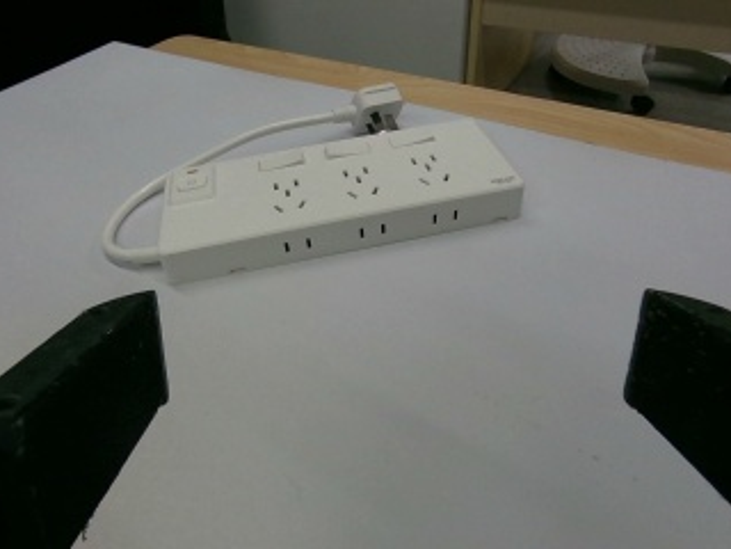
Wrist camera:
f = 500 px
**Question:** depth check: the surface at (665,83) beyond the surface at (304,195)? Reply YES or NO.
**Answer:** YES.

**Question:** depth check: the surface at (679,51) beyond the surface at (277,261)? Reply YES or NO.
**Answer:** YES.

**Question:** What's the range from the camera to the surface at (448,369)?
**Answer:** 23.1 centimeters from the camera.

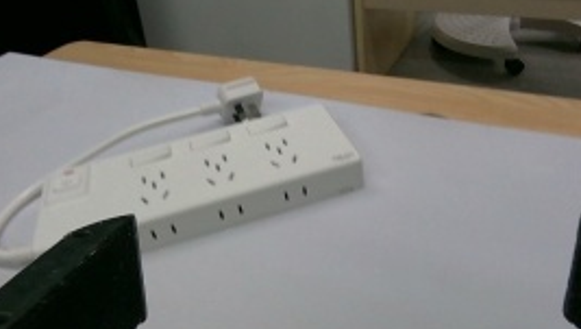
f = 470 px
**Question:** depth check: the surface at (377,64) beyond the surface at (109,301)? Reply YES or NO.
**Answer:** YES.

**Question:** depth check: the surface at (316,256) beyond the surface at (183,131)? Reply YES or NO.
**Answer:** NO.

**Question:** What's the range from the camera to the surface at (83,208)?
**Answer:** 31.1 centimeters from the camera.

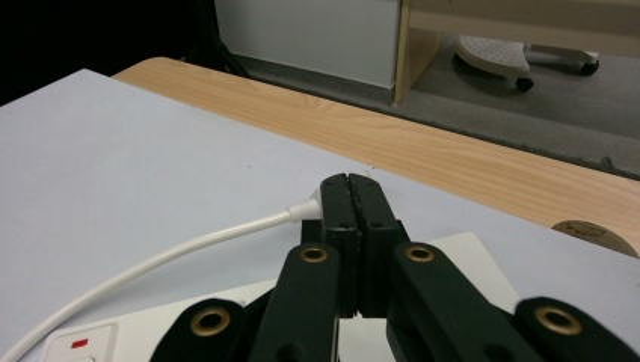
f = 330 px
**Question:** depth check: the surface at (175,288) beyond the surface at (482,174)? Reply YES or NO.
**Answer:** NO.

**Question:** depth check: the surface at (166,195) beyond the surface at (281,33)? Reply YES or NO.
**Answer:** NO.

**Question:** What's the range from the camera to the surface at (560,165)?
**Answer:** 26.6 centimeters from the camera.

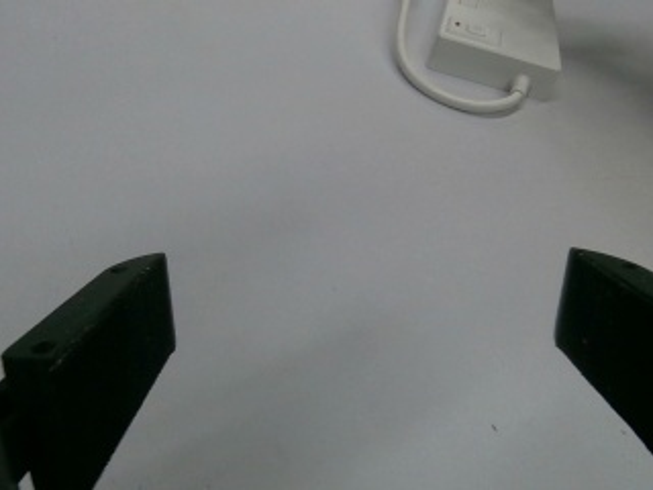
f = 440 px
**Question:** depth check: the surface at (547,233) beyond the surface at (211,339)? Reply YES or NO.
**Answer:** YES.

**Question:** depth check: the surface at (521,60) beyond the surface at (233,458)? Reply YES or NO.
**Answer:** YES.

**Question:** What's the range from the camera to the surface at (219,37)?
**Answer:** 30.1 centimeters from the camera.

